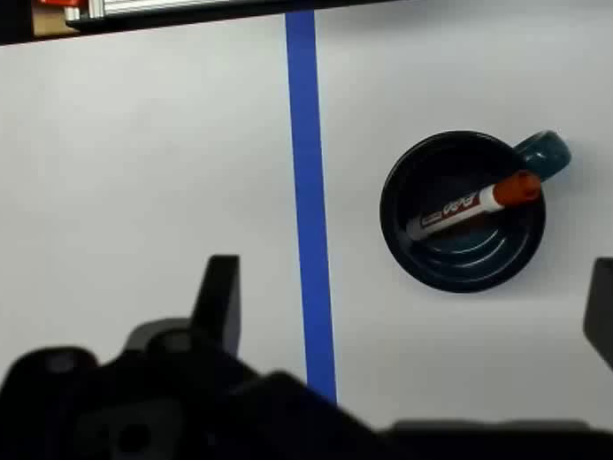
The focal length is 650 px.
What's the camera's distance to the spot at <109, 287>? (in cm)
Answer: ~56.6 cm
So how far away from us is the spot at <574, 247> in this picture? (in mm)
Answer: ~497 mm
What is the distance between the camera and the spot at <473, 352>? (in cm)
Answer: ~52.0 cm
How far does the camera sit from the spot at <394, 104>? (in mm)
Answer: ~507 mm
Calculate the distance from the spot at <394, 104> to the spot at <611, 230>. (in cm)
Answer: ~18.8 cm
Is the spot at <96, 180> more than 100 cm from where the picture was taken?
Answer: No
